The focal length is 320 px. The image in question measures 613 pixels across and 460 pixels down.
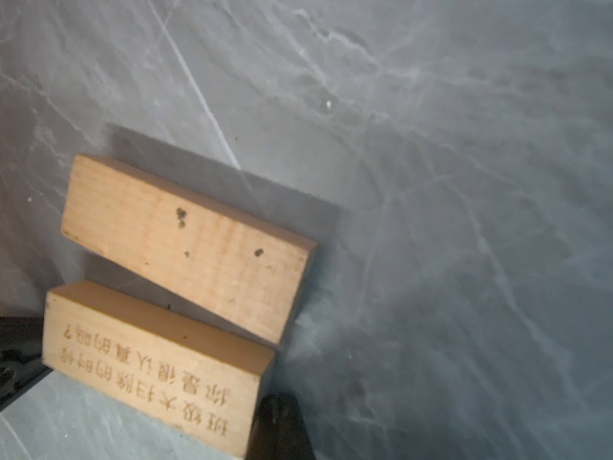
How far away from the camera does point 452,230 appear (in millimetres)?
84

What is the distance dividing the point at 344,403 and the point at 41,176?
5.05 inches

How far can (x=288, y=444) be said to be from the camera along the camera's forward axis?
7.3cm

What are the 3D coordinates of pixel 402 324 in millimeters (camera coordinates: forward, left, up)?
(88, -25, -24)

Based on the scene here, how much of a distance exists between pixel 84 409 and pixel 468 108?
0.159 m

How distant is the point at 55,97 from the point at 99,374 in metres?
0.090

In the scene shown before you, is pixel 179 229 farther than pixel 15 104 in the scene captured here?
No

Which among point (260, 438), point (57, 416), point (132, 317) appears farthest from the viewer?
point (57, 416)

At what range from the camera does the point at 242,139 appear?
0.303 feet

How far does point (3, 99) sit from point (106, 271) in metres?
0.074

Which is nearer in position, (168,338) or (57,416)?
(168,338)

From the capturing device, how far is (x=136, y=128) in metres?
0.099

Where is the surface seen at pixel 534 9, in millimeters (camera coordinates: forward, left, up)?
(76, -50, 46)

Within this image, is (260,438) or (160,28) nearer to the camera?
(260,438)

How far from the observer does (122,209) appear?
0.086m

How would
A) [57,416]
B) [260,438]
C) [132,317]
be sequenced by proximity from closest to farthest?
[260,438]
[132,317]
[57,416]

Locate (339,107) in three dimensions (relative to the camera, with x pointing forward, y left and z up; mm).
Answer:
(86, -8, 31)

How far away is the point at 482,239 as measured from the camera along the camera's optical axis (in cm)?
8.2

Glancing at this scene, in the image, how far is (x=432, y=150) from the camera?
3.26 inches

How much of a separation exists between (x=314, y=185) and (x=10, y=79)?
0.395 feet

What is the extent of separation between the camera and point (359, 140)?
3.38 inches

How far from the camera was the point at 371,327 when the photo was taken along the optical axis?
0.295ft

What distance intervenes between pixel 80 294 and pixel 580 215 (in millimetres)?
139
